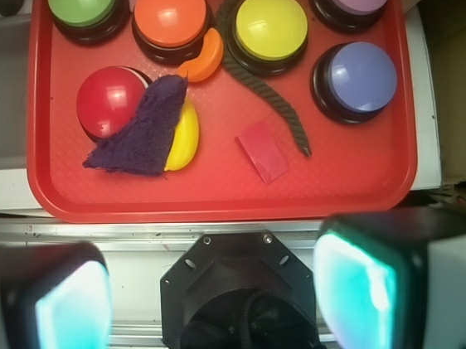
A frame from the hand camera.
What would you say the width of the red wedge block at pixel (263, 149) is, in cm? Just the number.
3.1

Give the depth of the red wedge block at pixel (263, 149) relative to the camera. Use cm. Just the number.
27.9

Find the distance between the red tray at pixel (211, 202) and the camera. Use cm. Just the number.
28.9

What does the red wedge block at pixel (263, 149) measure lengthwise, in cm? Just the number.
6.1

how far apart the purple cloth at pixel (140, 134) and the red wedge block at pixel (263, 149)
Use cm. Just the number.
12.1

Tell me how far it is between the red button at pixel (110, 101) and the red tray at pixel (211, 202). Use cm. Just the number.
14.1

